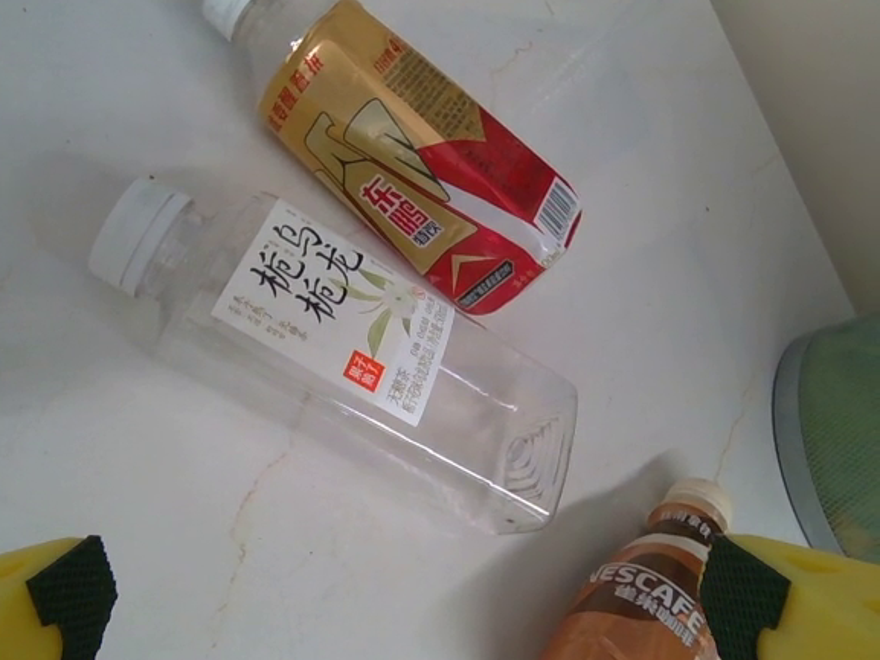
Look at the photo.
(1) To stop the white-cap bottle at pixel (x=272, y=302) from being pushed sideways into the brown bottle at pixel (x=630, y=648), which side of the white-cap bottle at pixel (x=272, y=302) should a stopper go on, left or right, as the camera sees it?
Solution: right
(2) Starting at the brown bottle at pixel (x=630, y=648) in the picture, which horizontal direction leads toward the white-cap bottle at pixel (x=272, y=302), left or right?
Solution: left
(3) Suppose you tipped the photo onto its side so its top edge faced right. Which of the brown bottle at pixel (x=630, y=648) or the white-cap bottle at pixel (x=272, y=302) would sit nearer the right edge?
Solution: the white-cap bottle
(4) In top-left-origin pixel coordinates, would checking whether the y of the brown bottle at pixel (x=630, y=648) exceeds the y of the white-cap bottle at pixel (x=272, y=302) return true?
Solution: yes
